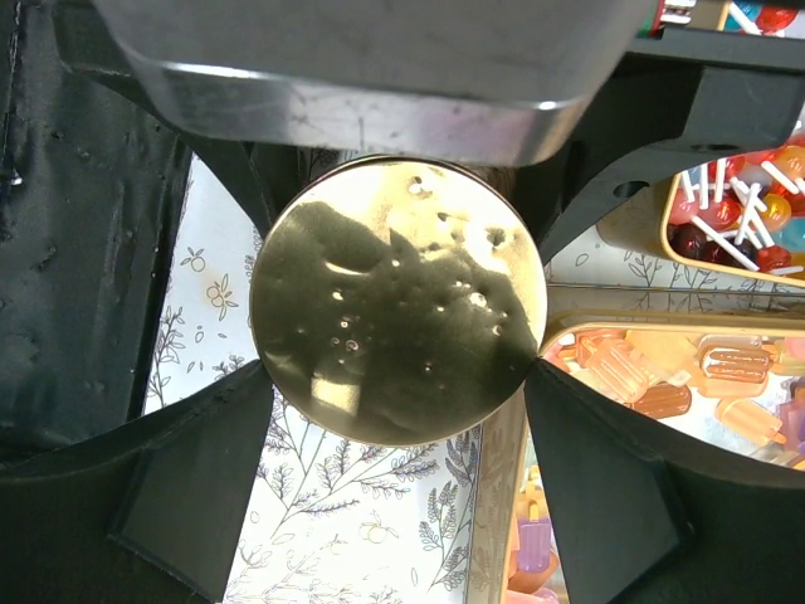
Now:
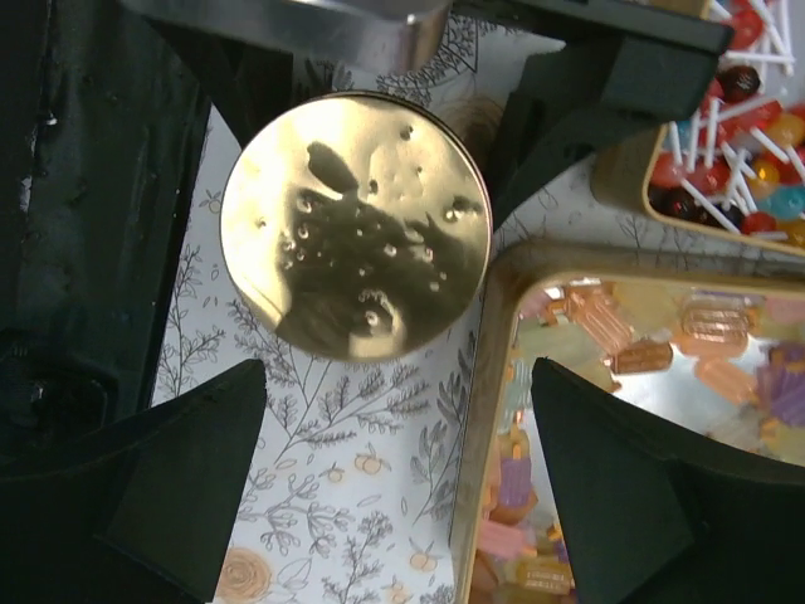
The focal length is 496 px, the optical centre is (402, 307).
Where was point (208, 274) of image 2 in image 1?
[191, 337]
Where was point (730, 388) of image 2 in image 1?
[753, 428]
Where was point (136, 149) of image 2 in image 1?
[110, 206]
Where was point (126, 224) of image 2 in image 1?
[100, 287]
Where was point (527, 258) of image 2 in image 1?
hidden
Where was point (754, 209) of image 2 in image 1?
[768, 243]
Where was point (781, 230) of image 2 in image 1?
[797, 264]
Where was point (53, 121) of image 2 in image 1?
[18, 180]
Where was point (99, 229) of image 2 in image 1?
[71, 294]
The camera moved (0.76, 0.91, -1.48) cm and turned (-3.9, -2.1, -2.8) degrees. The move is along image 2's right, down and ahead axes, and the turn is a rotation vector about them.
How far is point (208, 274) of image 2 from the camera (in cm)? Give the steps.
Same point in image 1: (191, 337)
Lens distortion: small
Without the rotation = (191, 337) rotated by (3.9, 2.1, 2.8) degrees = (212, 293)
Disparity in y = 293 - 274 = 19 px
Pixels from centre = 293 - 307 = -14 px
Depth = (focal length * move down - pixels from centre * move ahead) / disparity = (496 * 0.91 - (-14) * (-1.48)) / 19 = (451.36 - 20.72) / 19 = 430.64 / 19 = 22.7 cm
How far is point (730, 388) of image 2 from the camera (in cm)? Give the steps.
Same point in image 1: (753, 428)
Lens distortion: small
Without the rotation = (753, 428) rotated by (3.9, 2.1, 2.8) degrees = (770, 413)
Disparity in x = 770 - 730 = 40 px
Pixels from centre = 770 - 402 = 368 px
Depth = (focal length * move right - pixels from centre * move ahead) / disparity = (496 * 0.76 - 368 * (-1.48)) / 40 = (376.96 - (-544.64)) / 40 = 921.6 / 40 = 23.0 cm
